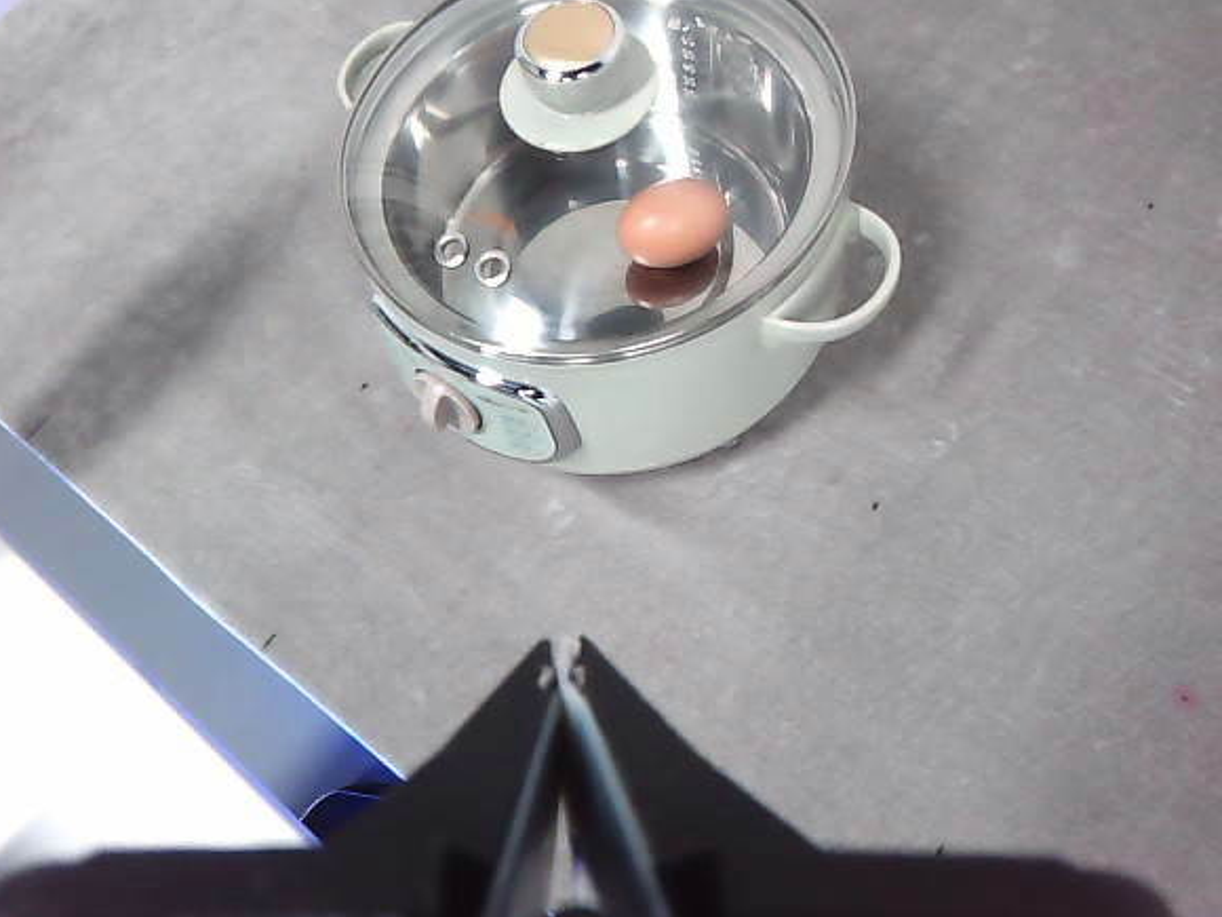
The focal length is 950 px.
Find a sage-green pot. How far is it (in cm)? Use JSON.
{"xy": [603, 397], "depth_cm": 41.8}
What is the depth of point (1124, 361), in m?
0.50
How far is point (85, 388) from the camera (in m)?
0.60
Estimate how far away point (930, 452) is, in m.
0.50
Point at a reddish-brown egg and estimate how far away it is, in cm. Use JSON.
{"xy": [675, 224], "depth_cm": 44.9}
